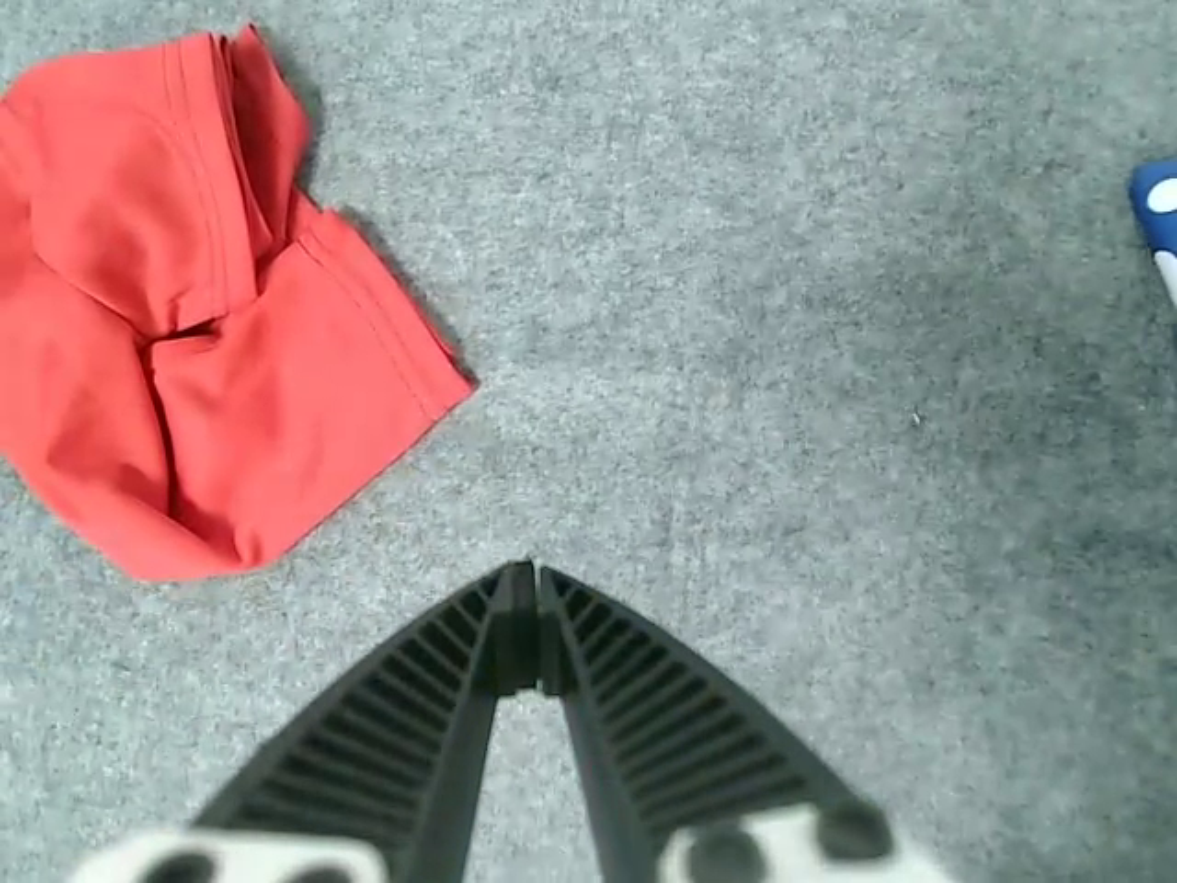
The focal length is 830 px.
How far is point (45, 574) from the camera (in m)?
0.342
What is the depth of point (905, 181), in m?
0.286
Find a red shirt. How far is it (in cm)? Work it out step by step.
Pixel: (205, 313)
Opposite edges: (26, 74), (306, 534)
Span in pixels = √((306 - 26)² + (534 - 74)²) = 539 px
Actual span ≈ 19.7 cm
Depth = focal length · actual span / span in pixels = 830 · 19.7 / 539 = 30.3 cm
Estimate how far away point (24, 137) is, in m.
0.302
